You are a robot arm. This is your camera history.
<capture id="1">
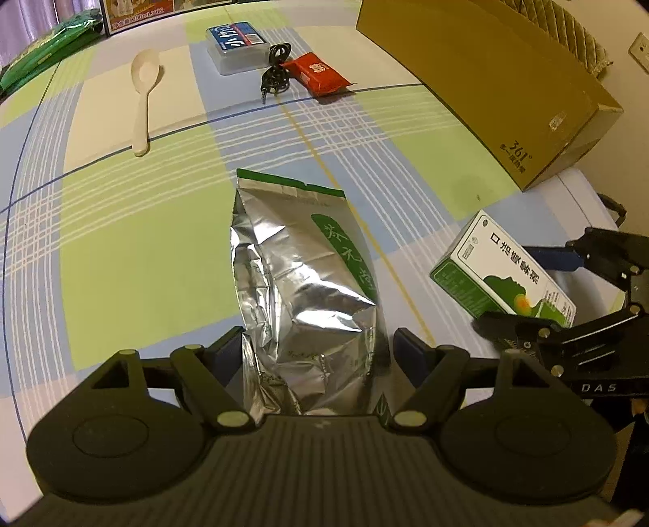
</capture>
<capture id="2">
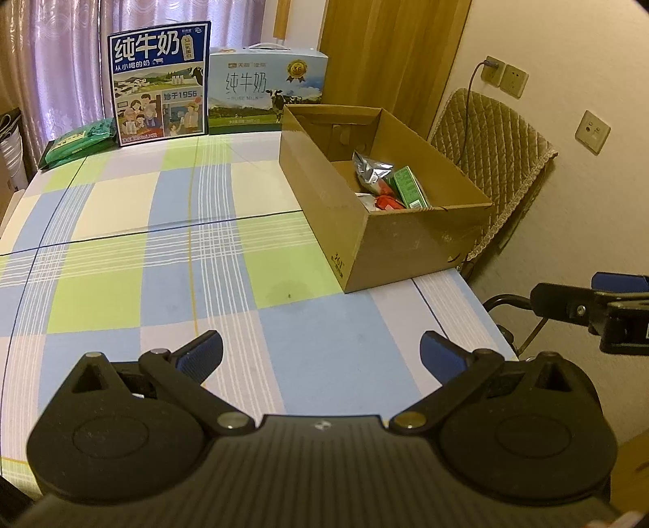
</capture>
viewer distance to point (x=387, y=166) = 0.52m
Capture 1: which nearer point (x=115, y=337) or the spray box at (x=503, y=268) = Point (x=115, y=337)
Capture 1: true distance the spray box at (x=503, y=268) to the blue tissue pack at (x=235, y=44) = 0.31m
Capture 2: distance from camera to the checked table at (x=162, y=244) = 0.40m
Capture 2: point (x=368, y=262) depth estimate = 0.36m
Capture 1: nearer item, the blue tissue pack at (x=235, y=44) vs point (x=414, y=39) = The blue tissue pack at (x=235, y=44)
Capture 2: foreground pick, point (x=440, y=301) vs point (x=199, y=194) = Point (x=440, y=301)
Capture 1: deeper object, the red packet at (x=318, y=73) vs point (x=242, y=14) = Point (x=242, y=14)
